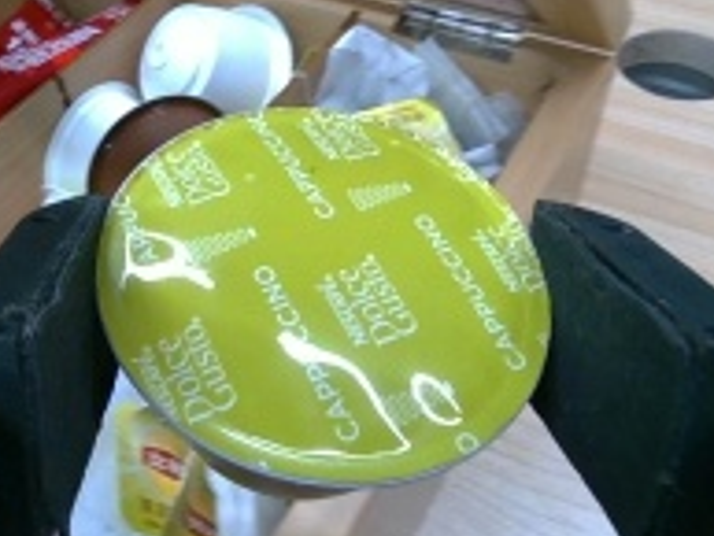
Which one is farther, camera-wise: pixel (549, 68) or the yellow-lidded capsule @ (327, 290)?
Answer:
pixel (549, 68)
Which one is farther, camera-wise: pixel (375, 301) or pixel (149, 101)?
Answer:
pixel (149, 101)
Which one is farther, camera-wise: pixel (486, 515) or pixel (242, 323)?
Answer:
pixel (486, 515)
